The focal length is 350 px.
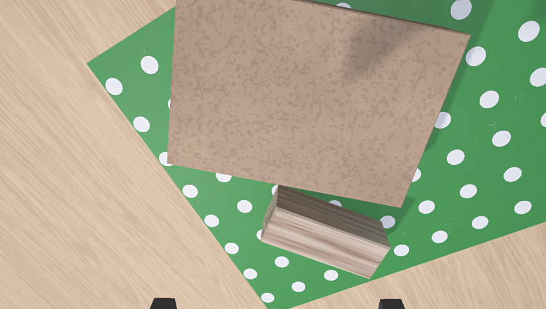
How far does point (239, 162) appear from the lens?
22.3cm

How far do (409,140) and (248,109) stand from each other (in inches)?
3.81

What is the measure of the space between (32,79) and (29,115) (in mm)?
29

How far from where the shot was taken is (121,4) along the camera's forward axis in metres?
0.228

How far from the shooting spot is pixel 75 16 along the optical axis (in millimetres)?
232

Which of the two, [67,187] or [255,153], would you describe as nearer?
[255,153]

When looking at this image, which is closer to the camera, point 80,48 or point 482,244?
point 80,48

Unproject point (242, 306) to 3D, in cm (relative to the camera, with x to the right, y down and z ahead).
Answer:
(-2.9, 14.5, 33.6)

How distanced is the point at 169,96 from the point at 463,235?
0.830 feet

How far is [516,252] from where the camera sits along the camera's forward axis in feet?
0.951

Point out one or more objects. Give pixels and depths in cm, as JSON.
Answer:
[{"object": "box", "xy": [308, 94], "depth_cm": 20.2}, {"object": "block", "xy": [324, 232], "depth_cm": 25.0}]

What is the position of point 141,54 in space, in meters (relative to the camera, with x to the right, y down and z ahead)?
(-0.089, -0.068, 0.239)

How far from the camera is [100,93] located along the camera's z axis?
0.254 meters

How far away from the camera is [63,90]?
0.255 m

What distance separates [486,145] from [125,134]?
10.37 inches

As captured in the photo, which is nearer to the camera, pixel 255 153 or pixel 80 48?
pixel 255 153

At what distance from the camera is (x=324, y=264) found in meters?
0.307

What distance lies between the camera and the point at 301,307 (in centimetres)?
33.2
